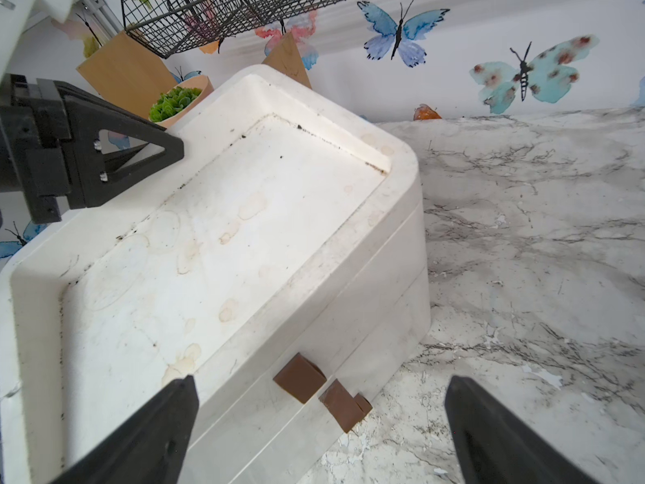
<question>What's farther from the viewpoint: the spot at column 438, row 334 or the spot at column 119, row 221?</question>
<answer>The spot at column 438, row 334, I'd say.</answer>
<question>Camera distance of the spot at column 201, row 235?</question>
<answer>Depth: 21.9 cm.</answer>
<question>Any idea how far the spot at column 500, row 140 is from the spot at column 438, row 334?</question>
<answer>About 32.3 cm, straight-line.</answer>
